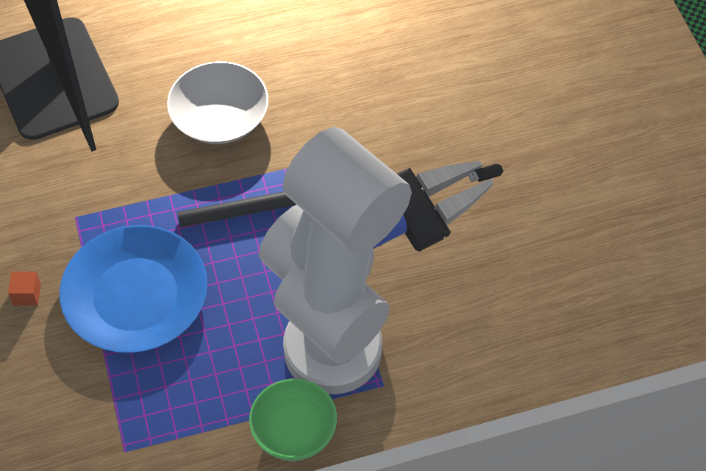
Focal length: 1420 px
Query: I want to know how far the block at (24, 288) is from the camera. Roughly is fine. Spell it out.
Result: Two hundred eleven centimetres
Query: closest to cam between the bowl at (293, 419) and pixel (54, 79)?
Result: The bowl at (293, 419)
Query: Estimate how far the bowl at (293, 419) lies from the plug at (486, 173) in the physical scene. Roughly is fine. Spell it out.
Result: Forty-six centimetres
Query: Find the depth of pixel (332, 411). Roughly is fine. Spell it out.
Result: Two hundred centimetres
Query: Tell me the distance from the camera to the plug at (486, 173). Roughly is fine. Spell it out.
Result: Two hundred nine centimetres
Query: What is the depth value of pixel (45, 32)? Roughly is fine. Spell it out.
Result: Two hundred ten centimetres
